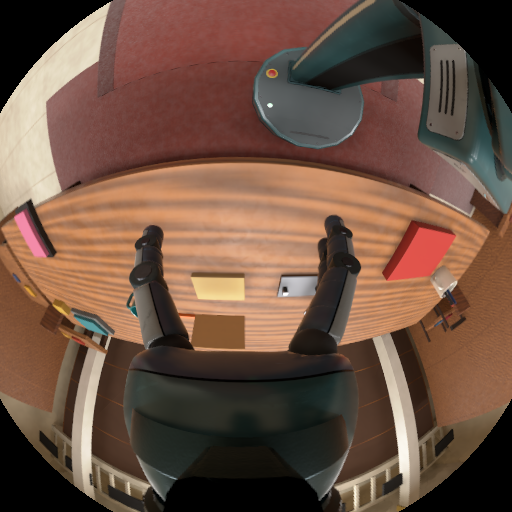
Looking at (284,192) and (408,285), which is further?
(408,285)

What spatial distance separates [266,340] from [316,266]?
513 millimetres

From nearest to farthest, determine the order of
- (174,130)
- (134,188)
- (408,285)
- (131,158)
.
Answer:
(134,188), (408,285), (174,130), (131,158)

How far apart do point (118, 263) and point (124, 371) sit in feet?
12.008

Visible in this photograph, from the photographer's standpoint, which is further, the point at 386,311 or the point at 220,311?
the point at 386,311

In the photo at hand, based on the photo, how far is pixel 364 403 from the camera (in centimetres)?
202.9

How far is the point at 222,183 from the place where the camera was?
29.4 centimetres

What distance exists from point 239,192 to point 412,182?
155.7 centimetres

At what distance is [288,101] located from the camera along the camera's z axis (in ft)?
1.756

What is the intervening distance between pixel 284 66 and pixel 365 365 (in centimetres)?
429.9

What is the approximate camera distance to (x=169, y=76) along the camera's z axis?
52.3cm

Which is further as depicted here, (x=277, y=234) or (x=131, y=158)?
(x=131, y=158)

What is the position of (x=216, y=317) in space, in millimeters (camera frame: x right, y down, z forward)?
(-108, 168, 455)

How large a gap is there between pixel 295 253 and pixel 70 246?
713mm

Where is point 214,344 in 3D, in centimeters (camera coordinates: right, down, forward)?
(-10.4, 22.1, 39.6)

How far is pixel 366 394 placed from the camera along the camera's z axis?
7.090 ft

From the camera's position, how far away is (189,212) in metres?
0.329

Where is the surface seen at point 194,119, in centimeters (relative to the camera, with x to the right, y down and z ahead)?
(-34.3, -76.1, 73.7)

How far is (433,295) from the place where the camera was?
27.60 inches

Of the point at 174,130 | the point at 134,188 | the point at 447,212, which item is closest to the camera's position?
the point at 134,188

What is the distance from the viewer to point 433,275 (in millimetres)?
530

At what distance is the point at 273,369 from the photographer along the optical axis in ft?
0.119

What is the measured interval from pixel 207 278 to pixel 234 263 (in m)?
0.081
